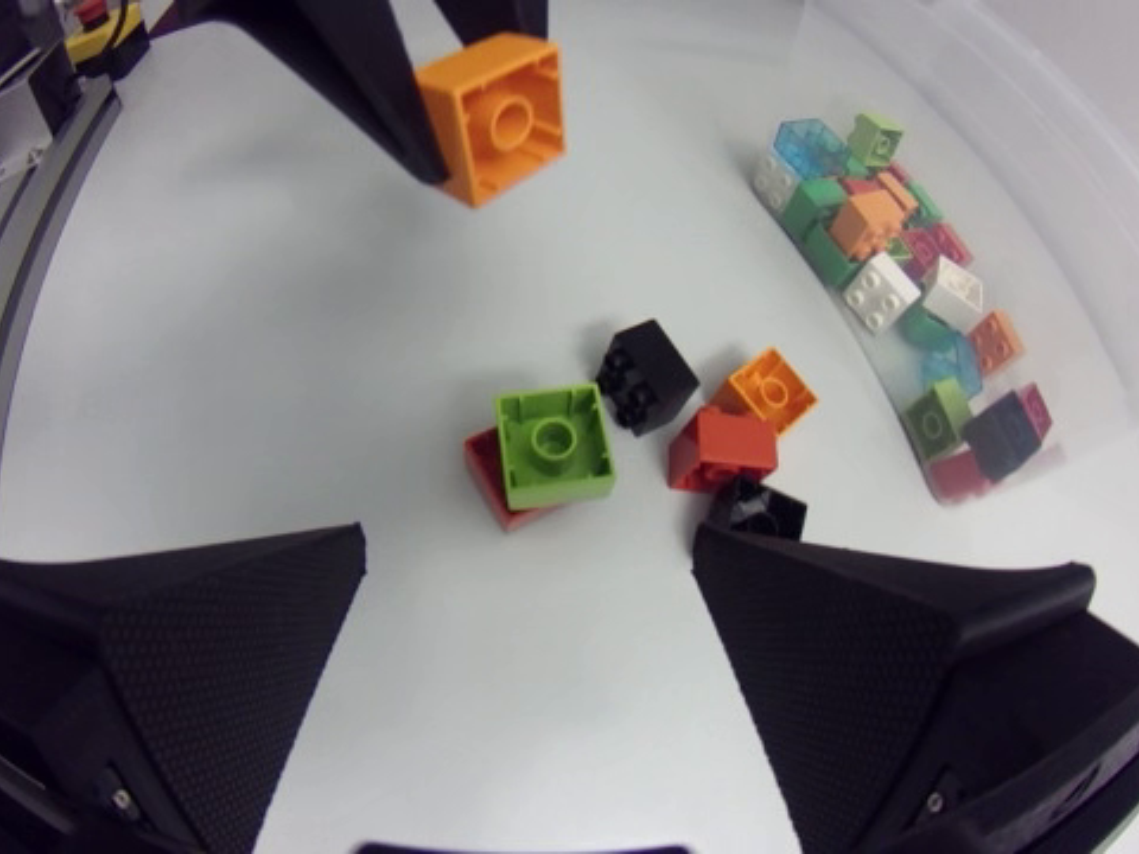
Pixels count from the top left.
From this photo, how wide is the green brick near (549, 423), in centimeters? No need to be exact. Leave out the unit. 3
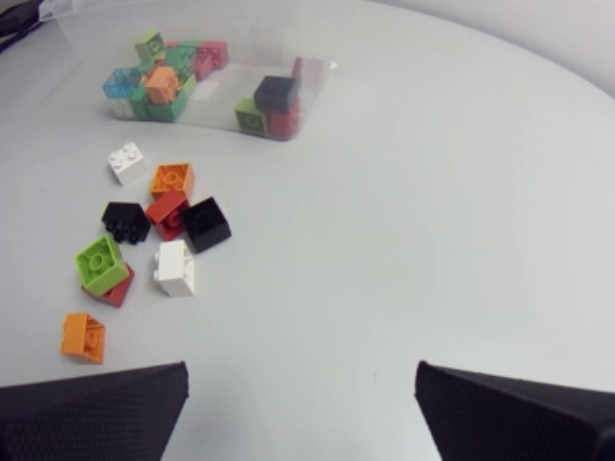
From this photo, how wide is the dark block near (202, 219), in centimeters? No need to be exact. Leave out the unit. 3
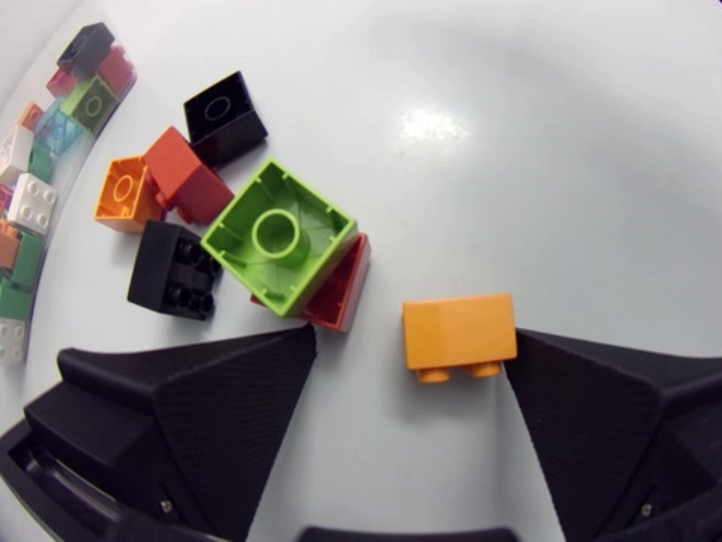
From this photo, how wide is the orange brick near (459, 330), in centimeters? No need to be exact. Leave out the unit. 2
